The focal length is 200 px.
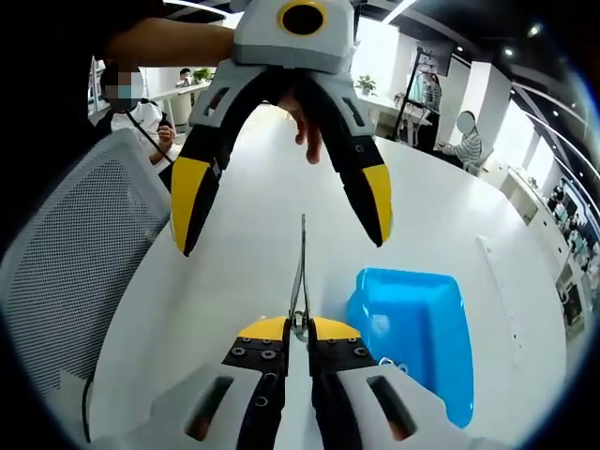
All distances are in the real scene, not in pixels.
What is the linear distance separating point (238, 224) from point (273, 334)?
19.1cm

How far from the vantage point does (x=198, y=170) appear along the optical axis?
91 mm

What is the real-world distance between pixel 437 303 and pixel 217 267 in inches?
10.06

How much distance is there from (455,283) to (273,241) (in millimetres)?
221

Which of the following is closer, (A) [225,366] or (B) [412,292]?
(A) [225,366]

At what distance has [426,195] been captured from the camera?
38.1cm

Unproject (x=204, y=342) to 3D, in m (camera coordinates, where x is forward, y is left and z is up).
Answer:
(0.147, 0.090, -0.106)

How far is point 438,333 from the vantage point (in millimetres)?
158

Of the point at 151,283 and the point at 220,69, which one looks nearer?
the point at 220,69

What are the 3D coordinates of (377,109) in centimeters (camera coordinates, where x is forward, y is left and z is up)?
(168.6, -79.1, 125.3)

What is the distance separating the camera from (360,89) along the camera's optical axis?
2.313 metres

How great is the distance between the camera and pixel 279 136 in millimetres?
495

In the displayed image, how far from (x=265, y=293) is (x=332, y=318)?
0.072 m

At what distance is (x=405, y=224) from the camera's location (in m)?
0.298

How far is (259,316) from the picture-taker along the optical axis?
0.175 metres

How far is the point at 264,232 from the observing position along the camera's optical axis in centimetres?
25.1

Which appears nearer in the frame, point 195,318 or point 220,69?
point 220,69
